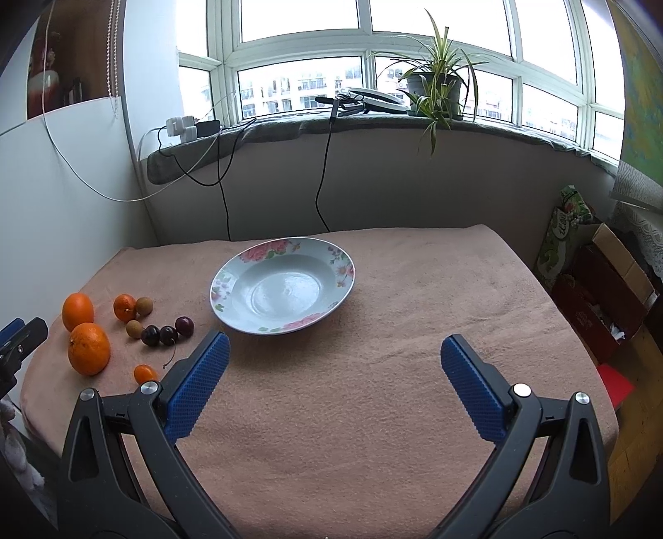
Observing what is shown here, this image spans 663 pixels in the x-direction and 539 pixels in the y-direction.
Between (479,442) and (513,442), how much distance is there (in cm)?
15.8

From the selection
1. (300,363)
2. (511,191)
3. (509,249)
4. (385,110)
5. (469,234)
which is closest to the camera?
(300,363)

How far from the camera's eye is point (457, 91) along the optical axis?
16.60 inches

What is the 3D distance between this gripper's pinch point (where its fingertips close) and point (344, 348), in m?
0.126

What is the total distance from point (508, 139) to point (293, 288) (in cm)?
59.4

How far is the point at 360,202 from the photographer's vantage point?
21.76 inches

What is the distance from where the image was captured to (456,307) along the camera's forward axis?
0.901ft

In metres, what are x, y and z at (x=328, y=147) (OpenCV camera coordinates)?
(-0.010, -0.236, 0.489)

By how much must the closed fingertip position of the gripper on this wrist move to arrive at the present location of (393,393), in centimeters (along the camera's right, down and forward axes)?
(5.0, 7.6, 6.5)

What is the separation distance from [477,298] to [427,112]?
32.8 cm

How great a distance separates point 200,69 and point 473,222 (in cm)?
126.0

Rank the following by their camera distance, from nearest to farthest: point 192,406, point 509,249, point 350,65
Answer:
point 192,406 → point 509,249 → point 350,65

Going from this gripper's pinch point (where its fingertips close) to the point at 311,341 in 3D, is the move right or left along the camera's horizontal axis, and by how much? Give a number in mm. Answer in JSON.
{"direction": "left", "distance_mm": 24}

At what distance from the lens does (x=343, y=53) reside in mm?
923

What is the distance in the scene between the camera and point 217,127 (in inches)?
21.06

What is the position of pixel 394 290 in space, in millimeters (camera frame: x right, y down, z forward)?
(76, 36, 310)

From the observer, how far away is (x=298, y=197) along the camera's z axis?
1.784 ft

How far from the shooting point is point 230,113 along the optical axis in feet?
3.469

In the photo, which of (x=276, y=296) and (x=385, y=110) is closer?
(x=276, y=296)

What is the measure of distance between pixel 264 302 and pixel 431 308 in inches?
7.87

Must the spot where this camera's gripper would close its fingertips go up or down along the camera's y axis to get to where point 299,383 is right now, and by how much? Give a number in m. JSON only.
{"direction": "down", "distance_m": 0.073}

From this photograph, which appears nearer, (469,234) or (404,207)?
(469,234)

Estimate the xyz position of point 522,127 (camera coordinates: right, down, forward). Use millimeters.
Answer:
(1110, -792, 1033)

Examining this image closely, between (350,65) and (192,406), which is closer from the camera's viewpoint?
(192,406)

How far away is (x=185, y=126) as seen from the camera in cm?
48.8

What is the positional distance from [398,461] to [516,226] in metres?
0.700

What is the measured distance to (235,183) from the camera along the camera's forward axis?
0.525m
